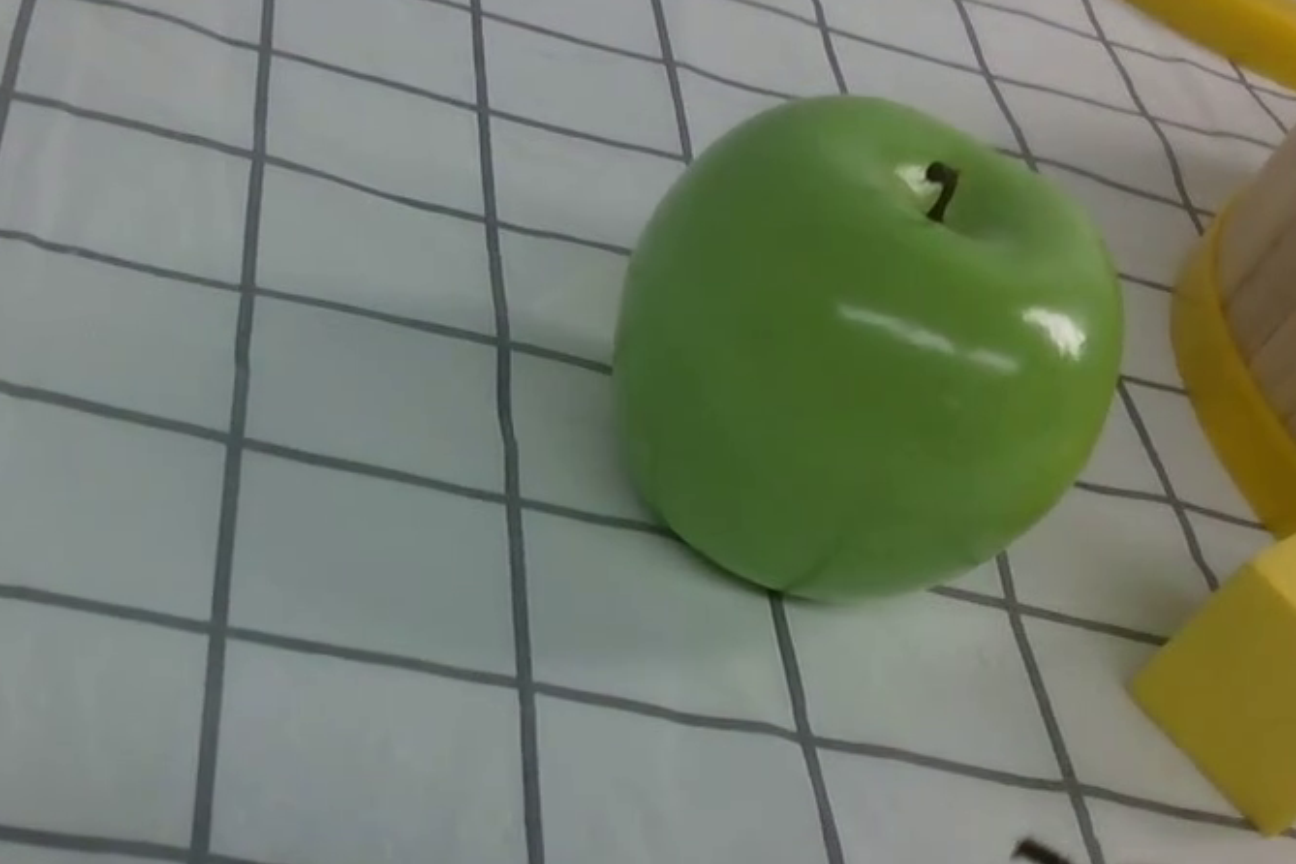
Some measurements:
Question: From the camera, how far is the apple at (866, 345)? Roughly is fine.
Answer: The apple at (866, 345) sits about 25 cm away.

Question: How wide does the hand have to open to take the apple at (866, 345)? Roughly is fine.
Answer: roughly 8 cm

